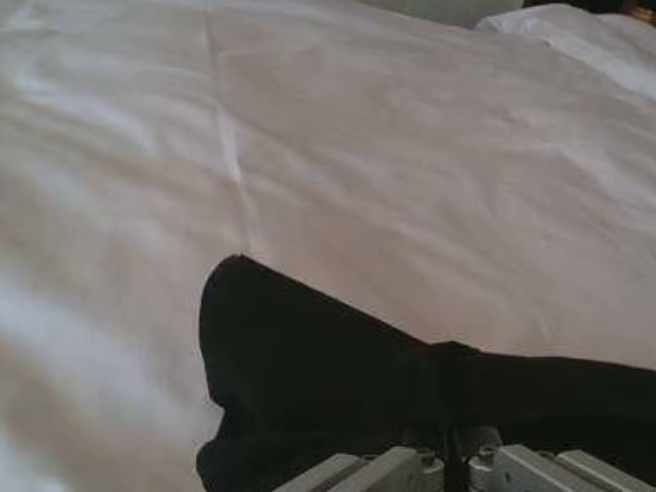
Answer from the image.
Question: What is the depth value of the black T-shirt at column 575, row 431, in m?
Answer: Measured from the camera, the black T-shirt at column 575, row 431 is 0.314 m away.

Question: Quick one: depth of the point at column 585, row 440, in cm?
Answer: Seen from the camera, the point at column 585, row 440 lies at a depth of 31.4 cm.

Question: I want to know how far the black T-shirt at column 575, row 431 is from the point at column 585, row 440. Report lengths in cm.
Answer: A string stretched from the black T-shirt at column 575, row 431 to the point at column 585, row 440 would measure 0.7 cm.

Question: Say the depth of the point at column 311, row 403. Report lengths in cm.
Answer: The point at column 311, row 403 lies at roughly 27.5 cm from the camera.

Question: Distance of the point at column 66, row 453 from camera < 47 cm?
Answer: Yes

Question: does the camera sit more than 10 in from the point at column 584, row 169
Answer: Yes

